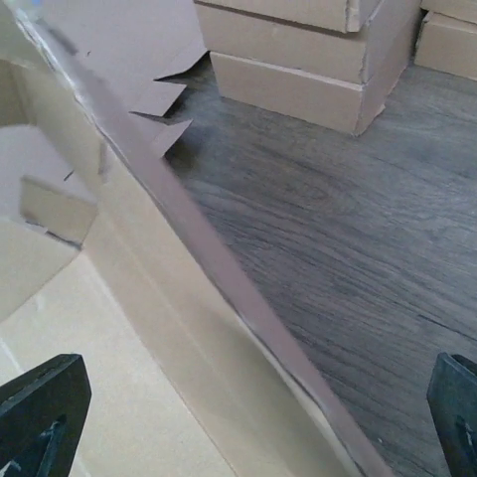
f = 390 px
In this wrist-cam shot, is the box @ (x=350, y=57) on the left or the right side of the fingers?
right
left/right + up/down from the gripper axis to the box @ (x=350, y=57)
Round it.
8 cm right / 7 cm up
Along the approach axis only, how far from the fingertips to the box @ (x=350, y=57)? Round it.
around 32 cm
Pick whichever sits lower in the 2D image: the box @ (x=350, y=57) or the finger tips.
the finger tips
